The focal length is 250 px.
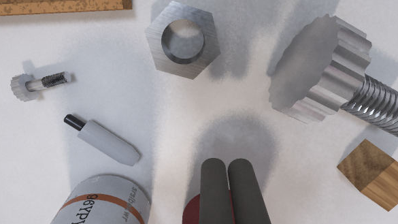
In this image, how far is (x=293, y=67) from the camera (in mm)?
119

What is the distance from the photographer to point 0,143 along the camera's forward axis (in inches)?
6.03

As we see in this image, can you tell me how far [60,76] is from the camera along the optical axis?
13.0 cm

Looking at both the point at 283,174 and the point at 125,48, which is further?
the point at 283,174

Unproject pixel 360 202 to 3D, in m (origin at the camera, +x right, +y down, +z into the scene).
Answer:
(0.115, 0.065, 0.176)

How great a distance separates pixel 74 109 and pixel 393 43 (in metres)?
0.184

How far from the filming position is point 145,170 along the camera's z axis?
0.162m

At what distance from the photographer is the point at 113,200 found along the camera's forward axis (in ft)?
0.460

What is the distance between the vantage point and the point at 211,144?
15.7 centimetres

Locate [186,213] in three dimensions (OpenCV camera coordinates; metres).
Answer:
(-0.008, 0.067, 0.165)

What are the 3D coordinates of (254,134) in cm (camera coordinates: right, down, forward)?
(3.4, 1.4, 15.5)

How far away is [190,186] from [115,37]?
0.338ft

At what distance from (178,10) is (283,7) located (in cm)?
5.7

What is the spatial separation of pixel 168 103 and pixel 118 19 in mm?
51

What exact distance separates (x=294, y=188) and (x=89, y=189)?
132mm

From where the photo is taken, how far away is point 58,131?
151mm

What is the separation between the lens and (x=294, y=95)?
0.351 ft

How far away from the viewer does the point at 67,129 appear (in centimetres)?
15.1

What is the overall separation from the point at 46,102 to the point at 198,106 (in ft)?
0.284
